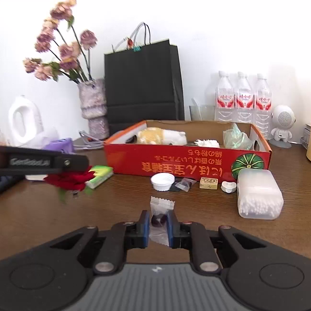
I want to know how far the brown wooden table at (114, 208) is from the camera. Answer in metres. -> It's about 0.271 m away.
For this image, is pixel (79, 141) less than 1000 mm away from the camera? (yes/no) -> Yes
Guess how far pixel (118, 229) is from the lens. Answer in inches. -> Pixel (118, 229) sits about 3.3 in away.
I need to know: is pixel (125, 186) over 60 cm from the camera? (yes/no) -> No
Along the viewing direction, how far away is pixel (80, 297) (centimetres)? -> I'd say 3.5 cm.
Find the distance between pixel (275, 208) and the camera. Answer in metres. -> Roughly 0.194 m from the viewpoint.
